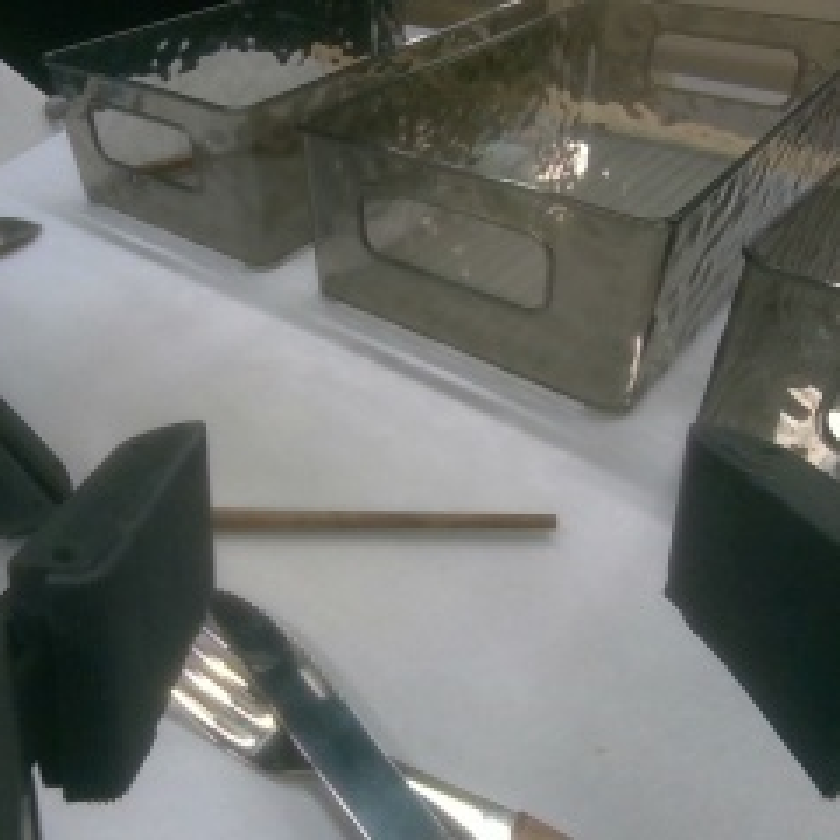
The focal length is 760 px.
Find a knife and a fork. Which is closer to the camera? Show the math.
Knife: pixel (372, 792), depth ≈ 16.6 cm
Fork: pixel (222, 708), depth ≈ 19.4 cm
Comparison: 16.6 < 19.4
Closer: knife
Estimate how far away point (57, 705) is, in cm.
6.6
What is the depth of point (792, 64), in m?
0.413
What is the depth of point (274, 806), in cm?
17.6
